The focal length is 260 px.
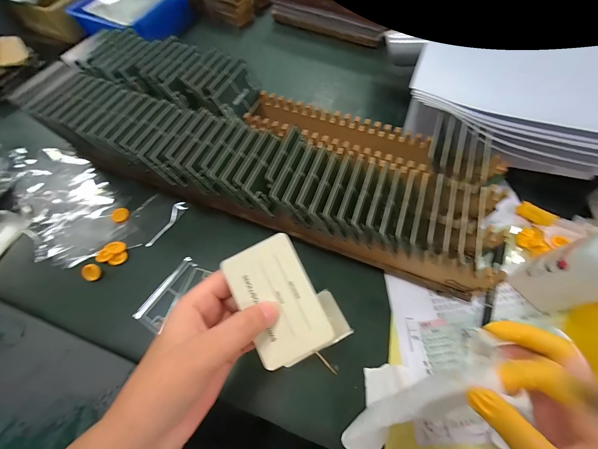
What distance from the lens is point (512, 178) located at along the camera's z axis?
39.2 centimetres

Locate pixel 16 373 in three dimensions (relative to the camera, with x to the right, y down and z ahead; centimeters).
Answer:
(-100.7, 53.2, 92.1)

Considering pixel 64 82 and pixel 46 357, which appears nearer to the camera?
pixel 64 82

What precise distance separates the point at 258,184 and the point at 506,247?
1.109 ft

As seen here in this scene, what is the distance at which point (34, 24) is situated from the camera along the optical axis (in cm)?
49.8

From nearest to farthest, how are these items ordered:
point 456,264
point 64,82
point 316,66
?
point 456,264 → point 64,82 → point 316,66

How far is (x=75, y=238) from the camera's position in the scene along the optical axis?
0.349 metres

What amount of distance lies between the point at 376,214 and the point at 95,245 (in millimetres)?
373

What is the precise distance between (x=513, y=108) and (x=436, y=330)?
0.325m

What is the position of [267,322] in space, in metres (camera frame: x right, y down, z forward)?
(-0.021, 0.068, 0.177)

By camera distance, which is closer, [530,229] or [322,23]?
[530,229]

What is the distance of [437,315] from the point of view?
1.012 ft

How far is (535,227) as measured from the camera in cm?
35.2

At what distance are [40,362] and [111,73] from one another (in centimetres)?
114.4

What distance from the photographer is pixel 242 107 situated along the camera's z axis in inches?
13.97

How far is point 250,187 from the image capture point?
0.262m

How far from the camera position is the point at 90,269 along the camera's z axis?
0.319m

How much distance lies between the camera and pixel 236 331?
0.525 feet

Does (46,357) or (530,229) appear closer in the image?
(530,229)

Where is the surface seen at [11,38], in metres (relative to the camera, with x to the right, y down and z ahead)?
(-0.499, -0.323, 0.453)

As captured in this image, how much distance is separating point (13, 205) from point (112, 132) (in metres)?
0.227

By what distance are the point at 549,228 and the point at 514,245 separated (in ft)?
0.173

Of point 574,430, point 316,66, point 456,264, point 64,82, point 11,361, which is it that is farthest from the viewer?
point 11,361
